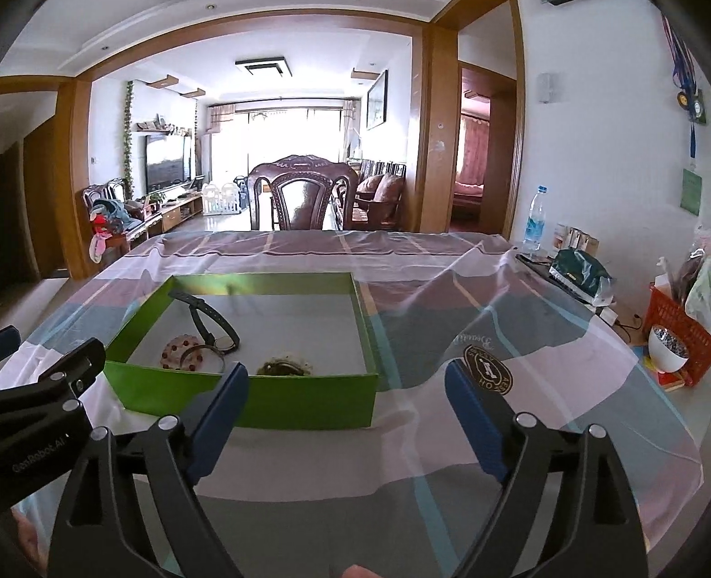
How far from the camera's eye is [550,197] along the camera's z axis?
834 millimetres

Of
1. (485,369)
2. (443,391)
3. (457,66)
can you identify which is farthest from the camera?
(457,66)

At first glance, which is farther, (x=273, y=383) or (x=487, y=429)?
(x=273, y=383)

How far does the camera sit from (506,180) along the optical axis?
2688 mm

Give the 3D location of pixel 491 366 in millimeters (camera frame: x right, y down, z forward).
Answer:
(175, 99, 320)

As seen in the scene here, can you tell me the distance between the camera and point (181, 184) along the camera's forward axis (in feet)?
12.972

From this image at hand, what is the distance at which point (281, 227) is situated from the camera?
108.6cm

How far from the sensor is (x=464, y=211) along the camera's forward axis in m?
3.745

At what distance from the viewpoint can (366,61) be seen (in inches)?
115.74

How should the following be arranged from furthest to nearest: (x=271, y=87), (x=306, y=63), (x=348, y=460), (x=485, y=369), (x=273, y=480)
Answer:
1. (x=271, y=87)
2. (x=306, y=63)
3. (x=485, y=369)
4. (x=348, y=460)
5. (x=273, y=480)

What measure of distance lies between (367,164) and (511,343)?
3985 mm

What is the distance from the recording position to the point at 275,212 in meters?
1.065

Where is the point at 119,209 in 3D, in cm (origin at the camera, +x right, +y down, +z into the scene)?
(-250.8, -85.2, 209.4)

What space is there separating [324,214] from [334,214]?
0.210ft

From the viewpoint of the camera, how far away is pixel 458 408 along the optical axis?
0.295ft

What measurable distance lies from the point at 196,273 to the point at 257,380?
0.437 meters

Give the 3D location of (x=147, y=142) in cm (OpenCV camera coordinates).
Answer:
(-303.1, -215.5, 281.1)

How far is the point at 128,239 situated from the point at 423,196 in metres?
2.942

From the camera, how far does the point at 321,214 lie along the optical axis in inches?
43.16

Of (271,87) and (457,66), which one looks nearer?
(457,66)

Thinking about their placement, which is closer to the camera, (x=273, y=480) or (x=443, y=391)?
(x=273, y=480)

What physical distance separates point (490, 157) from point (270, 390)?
3.606 m

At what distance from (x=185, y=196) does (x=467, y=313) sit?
4892mm
